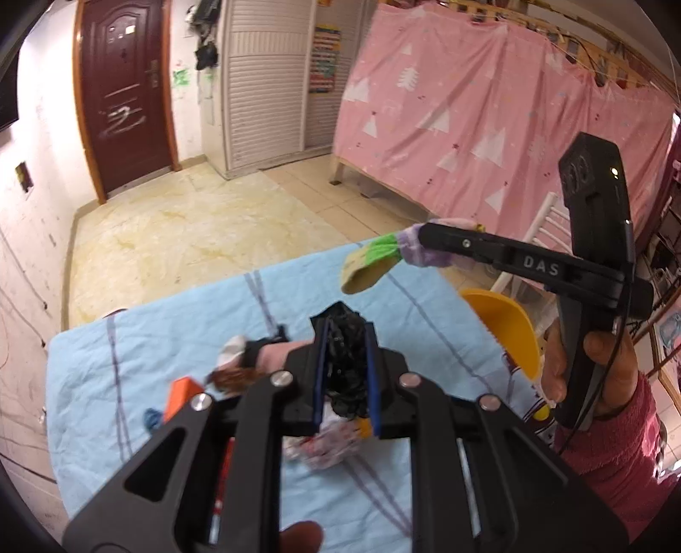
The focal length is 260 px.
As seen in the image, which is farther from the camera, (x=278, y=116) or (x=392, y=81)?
(x=278, y=116)

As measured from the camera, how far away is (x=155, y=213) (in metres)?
1.533

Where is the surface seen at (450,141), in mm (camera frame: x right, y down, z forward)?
(592, -715, 1256)

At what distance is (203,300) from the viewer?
0.906 feet

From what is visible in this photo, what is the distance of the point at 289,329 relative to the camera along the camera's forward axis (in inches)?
10.73

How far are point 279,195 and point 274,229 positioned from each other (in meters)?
0.402

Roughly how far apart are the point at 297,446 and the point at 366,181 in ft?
6.639

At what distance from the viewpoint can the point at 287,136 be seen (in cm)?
205.5

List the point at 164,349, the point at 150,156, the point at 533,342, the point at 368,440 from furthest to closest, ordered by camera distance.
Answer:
the point at 150,156 > the point at 533,342 > the point at 164,349 > the point at 368,440

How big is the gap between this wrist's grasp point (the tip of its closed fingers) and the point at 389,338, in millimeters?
164

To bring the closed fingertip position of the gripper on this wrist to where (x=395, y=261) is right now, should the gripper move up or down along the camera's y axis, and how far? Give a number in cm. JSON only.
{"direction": "up", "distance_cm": 4.1}

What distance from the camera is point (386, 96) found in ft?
4.532

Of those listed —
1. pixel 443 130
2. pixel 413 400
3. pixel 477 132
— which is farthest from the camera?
pixel 443 130

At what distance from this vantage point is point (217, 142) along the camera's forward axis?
1.761 m

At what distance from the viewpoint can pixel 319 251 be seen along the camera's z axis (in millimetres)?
1472

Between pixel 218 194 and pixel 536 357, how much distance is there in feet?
6.723

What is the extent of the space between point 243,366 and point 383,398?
0.532ft

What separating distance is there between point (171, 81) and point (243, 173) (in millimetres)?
1142

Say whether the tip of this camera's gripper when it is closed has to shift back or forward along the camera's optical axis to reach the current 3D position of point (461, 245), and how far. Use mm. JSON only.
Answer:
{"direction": "forward", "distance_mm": 30}

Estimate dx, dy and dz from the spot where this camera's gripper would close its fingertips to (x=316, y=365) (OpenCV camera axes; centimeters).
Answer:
(-1.0, -0.2, -4.5)

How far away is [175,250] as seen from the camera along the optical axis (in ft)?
4.330

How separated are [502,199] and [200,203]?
6.372 feet

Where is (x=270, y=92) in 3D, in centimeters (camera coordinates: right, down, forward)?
(-57.9, -137.4, 165.3)

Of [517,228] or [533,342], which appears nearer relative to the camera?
[533,342]

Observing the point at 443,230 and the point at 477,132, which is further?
the point at 477,132

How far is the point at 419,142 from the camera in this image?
54.13 inches

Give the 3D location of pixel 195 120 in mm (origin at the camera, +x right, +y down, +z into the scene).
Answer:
(-1370, -1364, 1830)
